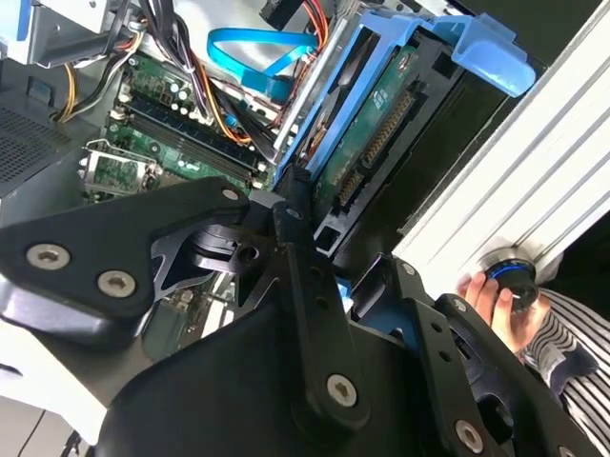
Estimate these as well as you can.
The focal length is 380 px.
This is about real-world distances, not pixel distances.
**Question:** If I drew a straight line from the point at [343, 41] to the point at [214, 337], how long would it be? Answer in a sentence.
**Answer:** The point at [343, 41] and the point at [214, 337] sit about 7.7 in from each other.

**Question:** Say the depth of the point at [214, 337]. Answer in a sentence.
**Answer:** The distance from the camera to the point at [214, 337] comes out to 2.8 in.

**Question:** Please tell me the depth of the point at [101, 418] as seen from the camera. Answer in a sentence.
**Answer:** The picture puts the point at [101, 418] at a depth of 2.3 in.

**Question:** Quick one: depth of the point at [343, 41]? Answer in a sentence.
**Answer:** The distance from the camera to the point at [343, 41] comes out to 8.5 in.

